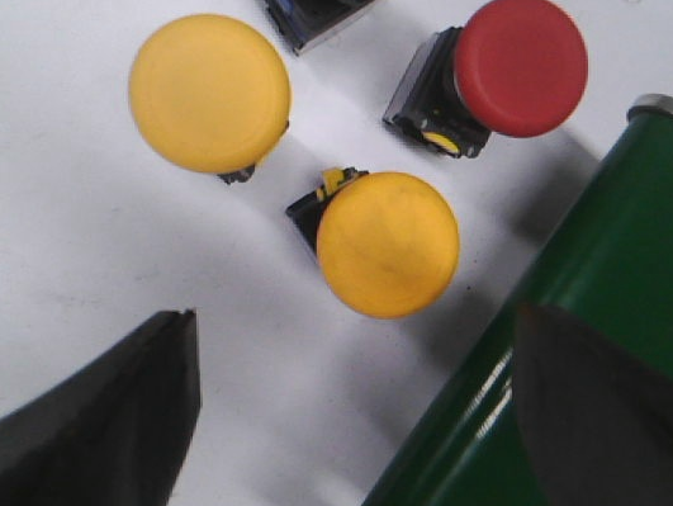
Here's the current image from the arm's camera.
Query: what is distance of the spot at column 314, row 445 to the camera
Tell me briefly.
Result: About 24.0 centimetres from the camera.
Query: Which one's further back, the spot at column 205, row 269 or the spot at column 558, row 260? Tell me briefly.
Result: The spot at column 205, row 269 is farther.
Query: Depth to the spot at column 66, row 1, please. Tell me briefly.
Result: Close to 21.0 centimetres.
Query: The spot at column 360, row 472 is how far from the spot at column 66, row 1? Tell me briefly.
Result: About 19.9 centimetres.
Query: The spot at column 531, row 444 — depth? Tell me briefly.
Result: The spot at column 531, row 444 sits about 10.9 centimetres away.
